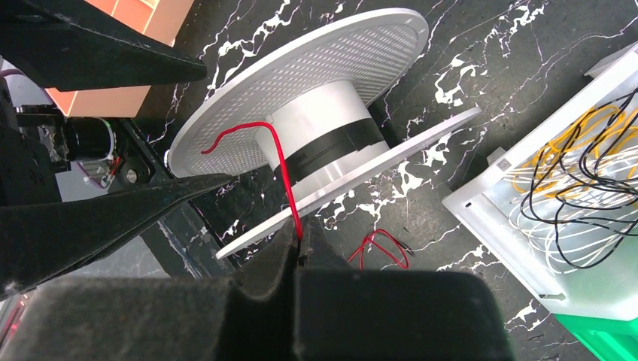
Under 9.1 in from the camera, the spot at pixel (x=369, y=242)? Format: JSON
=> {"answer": false}
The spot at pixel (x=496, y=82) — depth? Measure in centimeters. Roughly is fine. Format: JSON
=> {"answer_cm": 27}
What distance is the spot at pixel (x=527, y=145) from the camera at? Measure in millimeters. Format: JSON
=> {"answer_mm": 203}
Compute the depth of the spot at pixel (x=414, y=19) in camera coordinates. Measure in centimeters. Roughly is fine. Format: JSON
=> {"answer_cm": 17}
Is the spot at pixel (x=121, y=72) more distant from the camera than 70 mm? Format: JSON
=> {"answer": true}
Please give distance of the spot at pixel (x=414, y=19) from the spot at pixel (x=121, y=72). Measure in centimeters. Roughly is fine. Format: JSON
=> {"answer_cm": 15}
